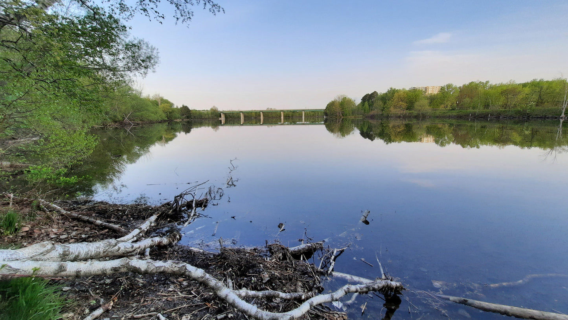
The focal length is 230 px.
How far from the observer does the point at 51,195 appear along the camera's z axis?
8.78 m

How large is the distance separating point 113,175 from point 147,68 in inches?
256

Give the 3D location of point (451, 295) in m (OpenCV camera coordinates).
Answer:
(3.16, 2.54, 4.33)

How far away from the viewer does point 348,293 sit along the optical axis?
401cm

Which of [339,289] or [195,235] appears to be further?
[195,235]

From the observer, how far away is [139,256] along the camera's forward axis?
14.4 ft

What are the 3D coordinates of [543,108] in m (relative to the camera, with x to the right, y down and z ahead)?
(67.72, -13.52, 59.91)

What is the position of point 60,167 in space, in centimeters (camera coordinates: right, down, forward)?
(-1012, 36, 1040)

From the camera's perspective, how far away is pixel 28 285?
8.29 feet

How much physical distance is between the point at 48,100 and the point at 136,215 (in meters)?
3.80

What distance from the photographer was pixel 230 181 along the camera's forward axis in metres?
12.0

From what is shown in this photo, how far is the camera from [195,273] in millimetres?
3686

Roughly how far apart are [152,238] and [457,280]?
6.55 meters

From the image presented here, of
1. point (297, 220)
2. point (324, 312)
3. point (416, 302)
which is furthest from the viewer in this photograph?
point (297, 220)

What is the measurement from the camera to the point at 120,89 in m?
21.5

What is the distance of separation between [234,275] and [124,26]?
9.25m

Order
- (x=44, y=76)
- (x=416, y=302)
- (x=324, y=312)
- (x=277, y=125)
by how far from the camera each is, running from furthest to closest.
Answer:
(x=277, y=125) > (x=44, y=76) > (x=416, y=302) > (x=324, y=312)

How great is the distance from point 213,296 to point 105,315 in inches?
51.0

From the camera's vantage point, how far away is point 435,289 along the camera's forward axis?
4480 millimetres

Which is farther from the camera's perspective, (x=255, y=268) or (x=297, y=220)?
(x=297, y=220)

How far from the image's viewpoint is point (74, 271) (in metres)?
3.10

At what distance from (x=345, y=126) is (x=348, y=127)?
1.73 metres

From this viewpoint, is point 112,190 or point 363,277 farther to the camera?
point 112,190
